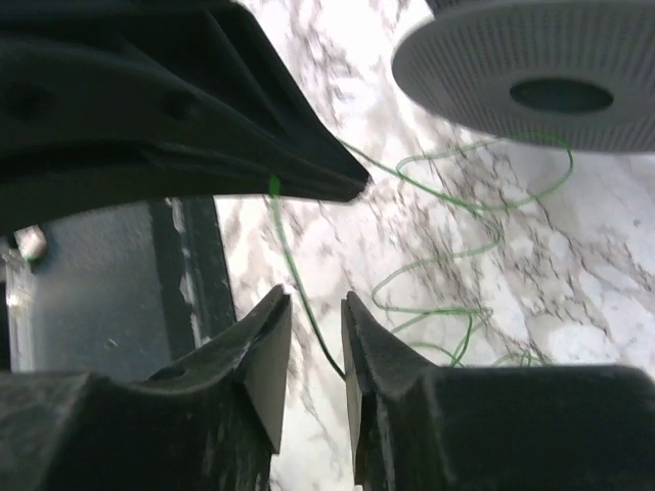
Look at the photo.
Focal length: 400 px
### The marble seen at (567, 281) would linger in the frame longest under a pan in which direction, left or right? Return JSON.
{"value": "right"}

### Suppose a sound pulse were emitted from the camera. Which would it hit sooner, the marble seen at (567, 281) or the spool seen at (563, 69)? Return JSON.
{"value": "the spool"}

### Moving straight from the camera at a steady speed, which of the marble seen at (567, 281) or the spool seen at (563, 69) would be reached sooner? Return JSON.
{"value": "the spool"}

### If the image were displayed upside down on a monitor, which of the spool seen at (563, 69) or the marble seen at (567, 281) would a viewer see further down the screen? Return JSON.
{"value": "the spool"}

